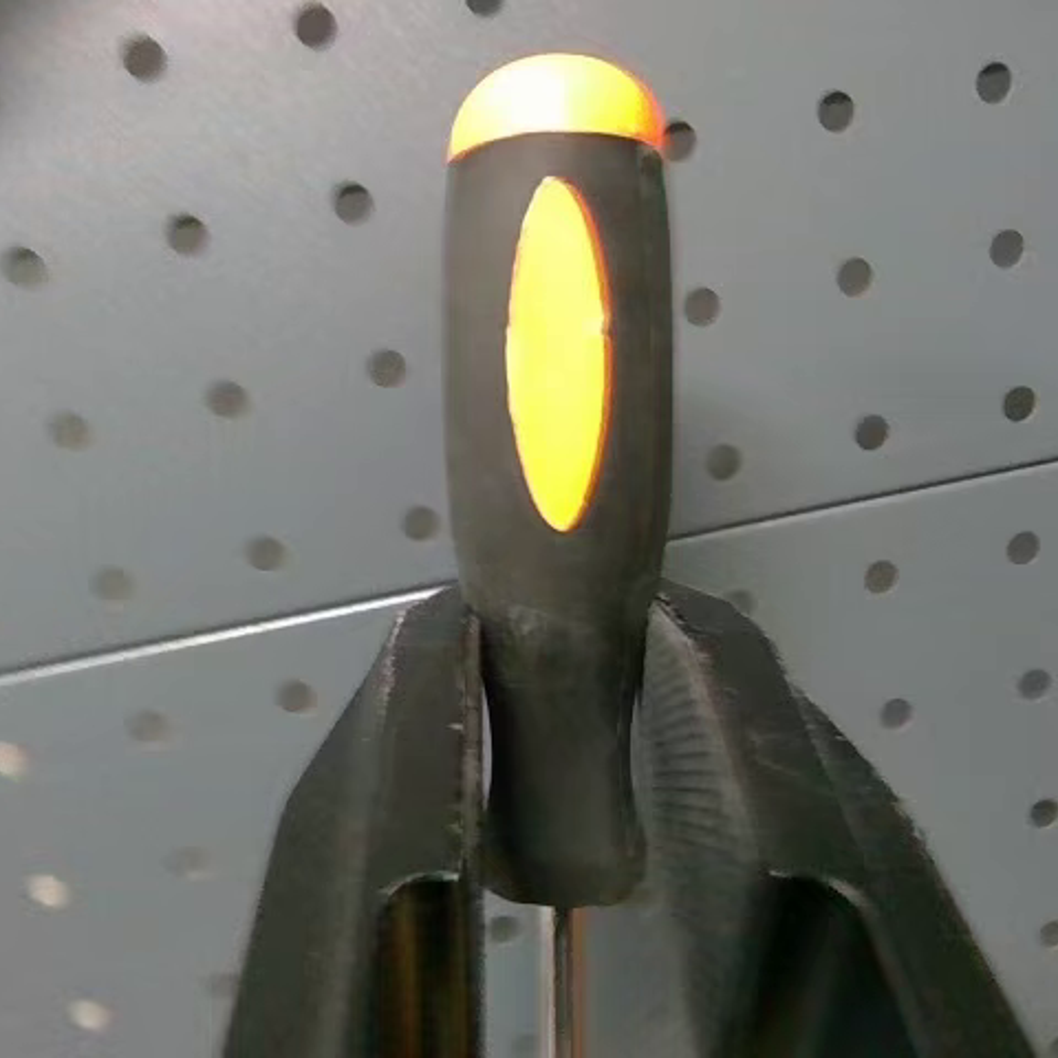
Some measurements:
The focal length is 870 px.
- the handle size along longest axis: 9cm
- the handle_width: 2cm
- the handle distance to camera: 8cm
